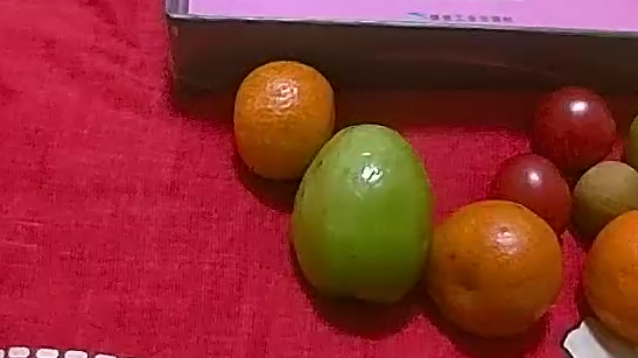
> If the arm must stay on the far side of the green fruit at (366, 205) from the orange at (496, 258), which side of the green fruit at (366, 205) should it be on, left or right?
Left
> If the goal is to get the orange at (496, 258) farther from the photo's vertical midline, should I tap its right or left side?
Left
